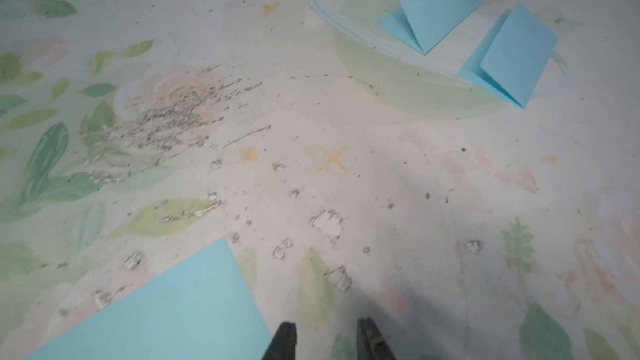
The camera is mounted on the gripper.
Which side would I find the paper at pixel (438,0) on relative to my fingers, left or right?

Right for the paper at pixel (438,0).

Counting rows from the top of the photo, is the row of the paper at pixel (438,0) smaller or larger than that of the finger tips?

The row number is smaller for the paper at pixel (438,0).

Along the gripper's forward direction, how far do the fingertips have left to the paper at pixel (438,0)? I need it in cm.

Approximately 23.9 centimetres.

